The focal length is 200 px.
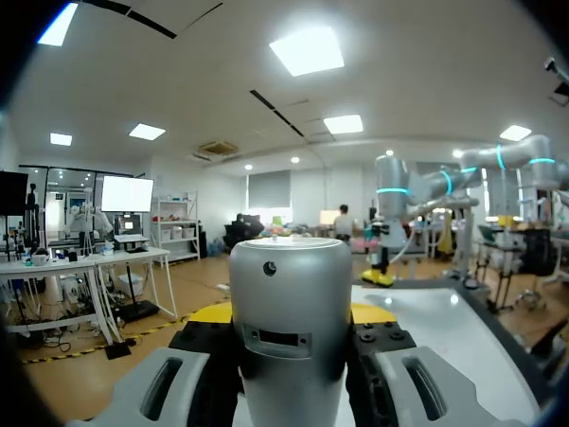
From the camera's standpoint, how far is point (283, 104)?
259.4 centimetres

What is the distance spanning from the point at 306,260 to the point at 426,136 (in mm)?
4421

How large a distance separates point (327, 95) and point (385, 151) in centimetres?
245.7

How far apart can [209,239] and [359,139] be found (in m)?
4.59

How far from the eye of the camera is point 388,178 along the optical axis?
0.54 metres

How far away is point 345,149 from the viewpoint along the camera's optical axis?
4.10 meters

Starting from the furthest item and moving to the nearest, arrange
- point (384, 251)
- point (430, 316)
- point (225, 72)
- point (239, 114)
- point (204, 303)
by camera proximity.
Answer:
point (239, 114)
point (204, 303)
point (225, 72)
point (384, 251)
point (430, 316)

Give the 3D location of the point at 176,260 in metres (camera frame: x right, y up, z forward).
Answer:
(-2.648, -1.133, 4.305)

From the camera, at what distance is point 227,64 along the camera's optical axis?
165.7 centimetres

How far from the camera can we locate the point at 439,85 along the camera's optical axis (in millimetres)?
1543

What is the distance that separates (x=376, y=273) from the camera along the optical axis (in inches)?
23.37

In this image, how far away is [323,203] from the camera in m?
5.31

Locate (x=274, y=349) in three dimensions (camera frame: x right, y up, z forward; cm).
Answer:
(-0.5, -5.4, 6.7)

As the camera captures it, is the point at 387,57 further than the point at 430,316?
Yes

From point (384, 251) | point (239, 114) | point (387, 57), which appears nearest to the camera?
point (384, 251)

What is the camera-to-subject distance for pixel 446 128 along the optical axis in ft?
8.28

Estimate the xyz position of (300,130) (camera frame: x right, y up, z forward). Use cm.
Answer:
(28.0, 153.0, 345.2)

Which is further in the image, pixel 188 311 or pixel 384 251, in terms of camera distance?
pixel 188 311

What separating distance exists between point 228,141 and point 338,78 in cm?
263.5

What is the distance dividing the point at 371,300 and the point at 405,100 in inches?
110.67

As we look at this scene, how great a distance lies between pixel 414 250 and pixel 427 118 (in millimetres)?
2469

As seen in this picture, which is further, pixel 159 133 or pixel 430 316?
pixel 159 133

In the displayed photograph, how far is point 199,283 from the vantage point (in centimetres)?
291.0
